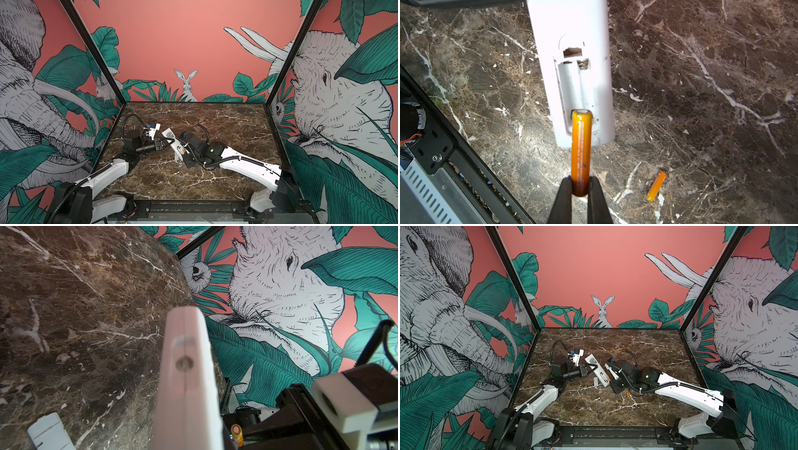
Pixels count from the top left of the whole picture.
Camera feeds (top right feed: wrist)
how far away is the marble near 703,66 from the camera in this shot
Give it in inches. 10 inches.
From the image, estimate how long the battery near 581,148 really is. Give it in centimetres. 4 centimetres.
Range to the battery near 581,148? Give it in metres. 0.08 metres.
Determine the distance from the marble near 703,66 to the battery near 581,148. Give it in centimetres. 26 centimetres.
